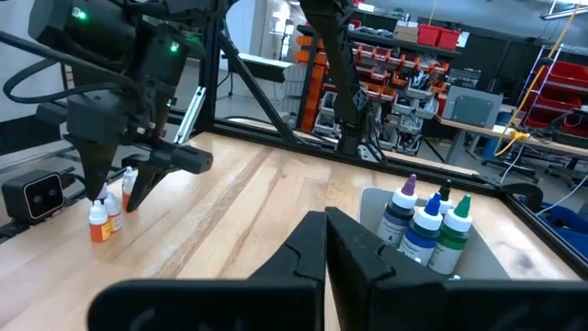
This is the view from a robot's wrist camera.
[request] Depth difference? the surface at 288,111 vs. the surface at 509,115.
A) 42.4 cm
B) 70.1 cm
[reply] B
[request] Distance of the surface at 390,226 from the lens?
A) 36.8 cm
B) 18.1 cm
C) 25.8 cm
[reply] A
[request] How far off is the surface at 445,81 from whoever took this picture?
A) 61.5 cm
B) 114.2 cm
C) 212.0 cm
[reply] C
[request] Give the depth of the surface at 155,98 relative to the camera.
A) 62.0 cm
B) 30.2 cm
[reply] B
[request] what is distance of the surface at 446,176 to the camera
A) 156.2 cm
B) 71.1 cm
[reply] B
